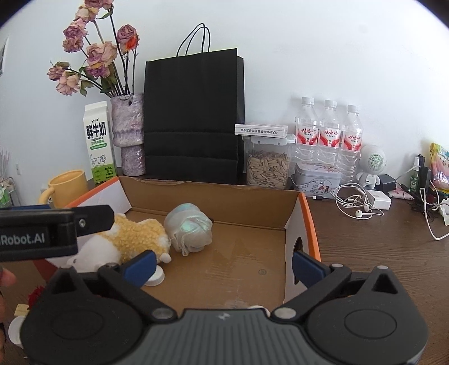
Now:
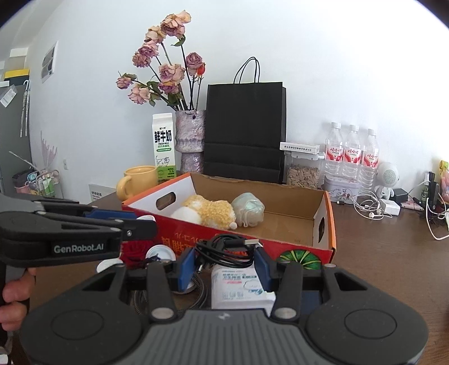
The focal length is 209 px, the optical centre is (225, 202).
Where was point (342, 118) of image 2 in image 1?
[316, 92]
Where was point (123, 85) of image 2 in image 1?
[54, 76]
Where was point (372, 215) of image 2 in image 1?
[360, 213]
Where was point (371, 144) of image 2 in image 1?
[353, 123]
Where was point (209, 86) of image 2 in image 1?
[147, 63]
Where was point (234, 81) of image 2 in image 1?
[178, 54]
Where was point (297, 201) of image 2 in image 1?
[261, 207]
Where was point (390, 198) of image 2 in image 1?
[376, 187]
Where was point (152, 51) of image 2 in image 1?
[79, 31]
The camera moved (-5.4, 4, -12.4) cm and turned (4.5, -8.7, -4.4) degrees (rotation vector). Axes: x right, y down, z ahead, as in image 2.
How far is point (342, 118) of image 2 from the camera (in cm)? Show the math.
Match in image 1: (316, 92)
Lens distortion: too large to triangulate
Depth ≈ 55.6 cm
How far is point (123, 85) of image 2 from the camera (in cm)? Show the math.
Match in image 1: (54, 76)
Lens distortion: too large to triangulate
Depth ≈ 61.8 cm
